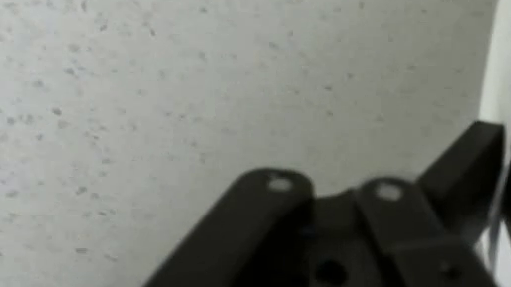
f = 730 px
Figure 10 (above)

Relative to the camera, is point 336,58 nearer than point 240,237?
nope
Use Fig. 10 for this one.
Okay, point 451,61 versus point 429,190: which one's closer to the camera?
point 429,190
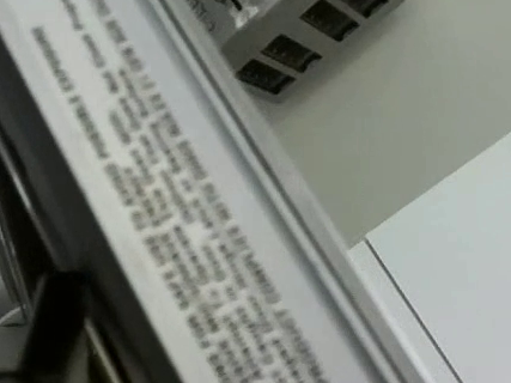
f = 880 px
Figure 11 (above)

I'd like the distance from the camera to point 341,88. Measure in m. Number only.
1.29
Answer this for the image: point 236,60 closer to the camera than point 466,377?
nope
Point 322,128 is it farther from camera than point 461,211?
yep
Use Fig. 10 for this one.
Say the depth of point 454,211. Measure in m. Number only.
0.12
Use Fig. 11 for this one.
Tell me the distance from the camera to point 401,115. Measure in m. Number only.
1.25
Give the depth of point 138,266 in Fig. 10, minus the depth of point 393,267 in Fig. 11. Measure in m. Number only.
-0.54
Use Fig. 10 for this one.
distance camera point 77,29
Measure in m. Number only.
0.27
